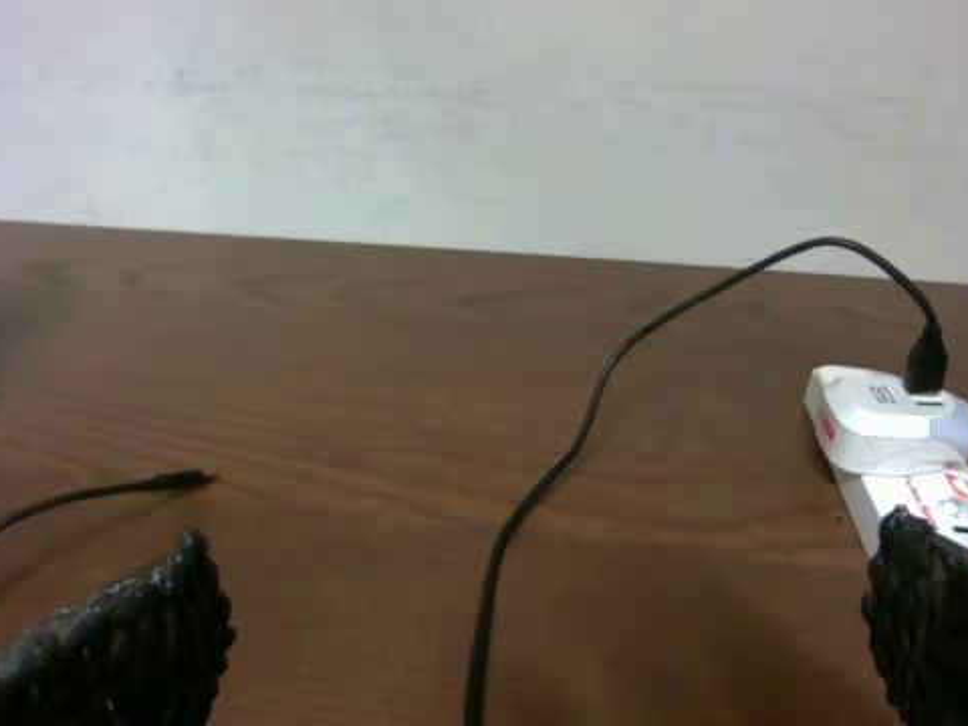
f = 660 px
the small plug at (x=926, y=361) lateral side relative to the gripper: right
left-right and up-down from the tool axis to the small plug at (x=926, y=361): right: 7.8 in and down: 2.6 in
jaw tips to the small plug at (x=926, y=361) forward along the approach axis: 8.9 in
